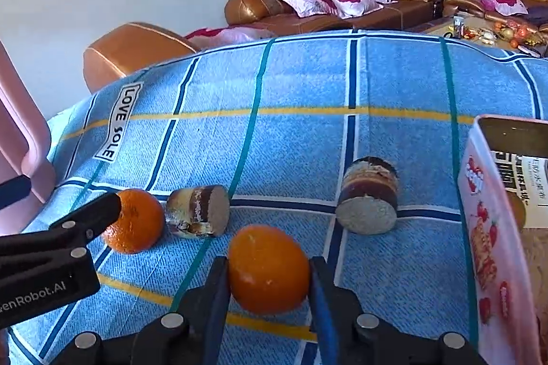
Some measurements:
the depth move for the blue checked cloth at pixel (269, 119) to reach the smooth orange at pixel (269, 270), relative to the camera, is closer
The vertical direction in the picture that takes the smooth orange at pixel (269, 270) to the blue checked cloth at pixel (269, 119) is up.
